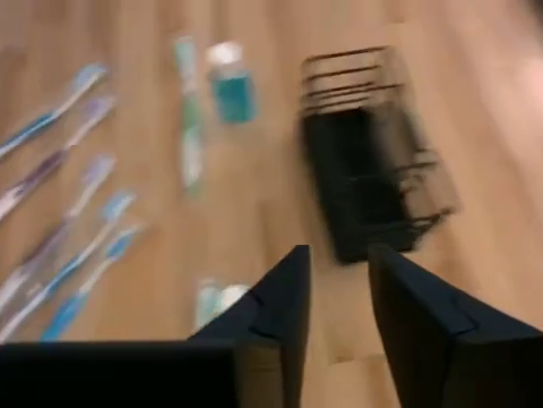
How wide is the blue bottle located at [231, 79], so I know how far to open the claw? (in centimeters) My estimate is 3.5 centimeters.
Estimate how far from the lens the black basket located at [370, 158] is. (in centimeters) The depth is 36.8 centimeters.
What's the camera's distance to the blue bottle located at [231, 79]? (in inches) The depth is 12.7 inches.
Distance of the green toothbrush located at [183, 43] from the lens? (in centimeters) The camera is 41.9 centimeters from the green toothbrush located at [183, 43].
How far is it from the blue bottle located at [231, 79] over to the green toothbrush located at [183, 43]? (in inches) Looks like 5.6 inches.
